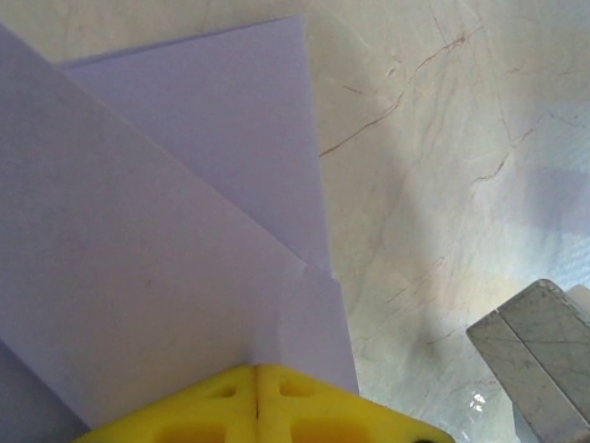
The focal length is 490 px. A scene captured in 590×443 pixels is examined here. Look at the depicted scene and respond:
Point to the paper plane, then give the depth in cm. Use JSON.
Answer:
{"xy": [111, 232], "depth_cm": 6.7}

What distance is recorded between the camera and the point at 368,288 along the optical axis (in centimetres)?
12.2

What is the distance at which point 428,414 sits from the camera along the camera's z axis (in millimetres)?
163

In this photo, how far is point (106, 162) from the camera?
0.211ft

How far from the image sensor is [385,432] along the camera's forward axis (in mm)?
68

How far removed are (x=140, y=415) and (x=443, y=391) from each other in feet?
0.414

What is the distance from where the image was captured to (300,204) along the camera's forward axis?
97 millimetres

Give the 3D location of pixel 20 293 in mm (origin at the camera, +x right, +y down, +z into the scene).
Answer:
(-35, 9, 59)

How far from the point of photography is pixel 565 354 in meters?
0.104

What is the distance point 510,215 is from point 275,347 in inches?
5.03

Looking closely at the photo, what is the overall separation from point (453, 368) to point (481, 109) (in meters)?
0.087

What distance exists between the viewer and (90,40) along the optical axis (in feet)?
0.198

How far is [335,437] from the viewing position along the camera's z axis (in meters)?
0.073

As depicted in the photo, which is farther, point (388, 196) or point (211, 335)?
point (388, 196)

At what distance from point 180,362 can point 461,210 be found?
10.6 cm

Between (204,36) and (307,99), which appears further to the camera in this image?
(307,99)

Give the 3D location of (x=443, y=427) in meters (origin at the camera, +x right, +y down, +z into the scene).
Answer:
(0.052, 0.072, 0.176)

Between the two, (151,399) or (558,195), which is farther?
(558,195)
